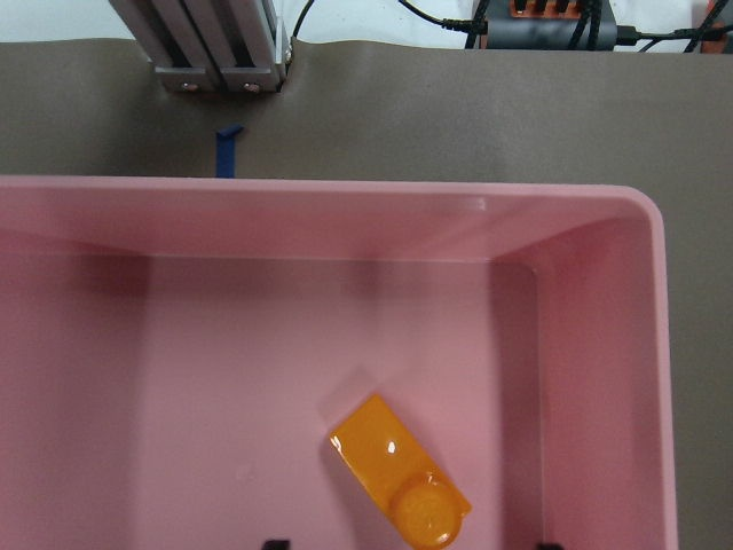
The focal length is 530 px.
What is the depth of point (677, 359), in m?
0.279
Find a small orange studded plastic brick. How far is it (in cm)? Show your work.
Location: (406, 484)
Opposite edges: (373, 500), (428, 455)
Size in pixels = √((428 - 373)² + (500 - 455)²) = 71 px
Physical size ≈ 3.1 cm
Depth = focal length · physical size / size in pixels = 530 · 3.1 / 71 = 23.1 cm
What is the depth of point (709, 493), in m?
0.269
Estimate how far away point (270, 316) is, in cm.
27.8
